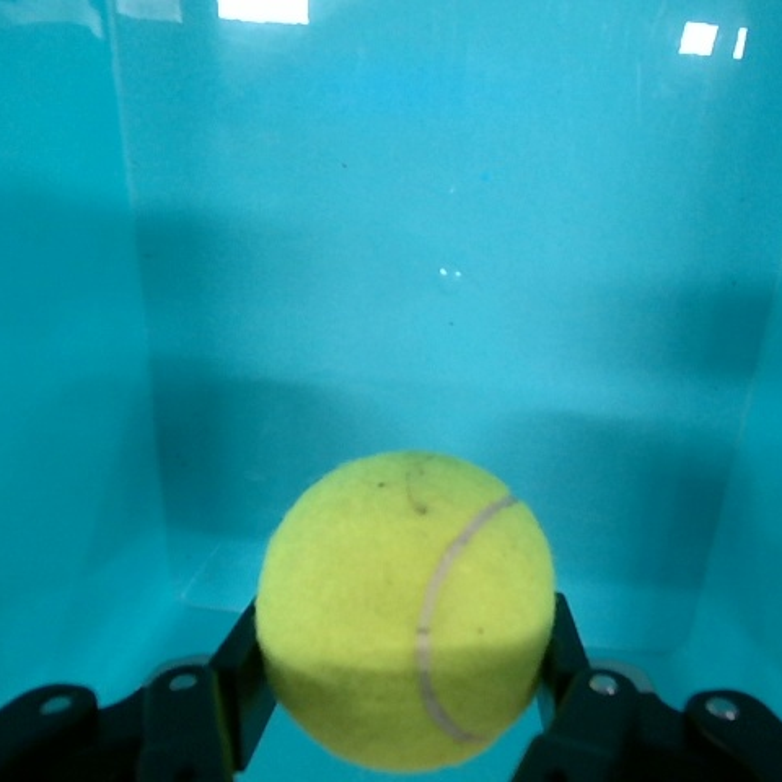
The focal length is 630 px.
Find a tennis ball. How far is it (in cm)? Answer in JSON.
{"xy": [408, 585], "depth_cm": 12.0}
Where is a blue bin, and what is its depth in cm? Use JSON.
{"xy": [632, 256], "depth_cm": 20.7}
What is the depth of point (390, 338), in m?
0.222
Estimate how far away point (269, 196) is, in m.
0.207
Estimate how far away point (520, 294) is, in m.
0.214
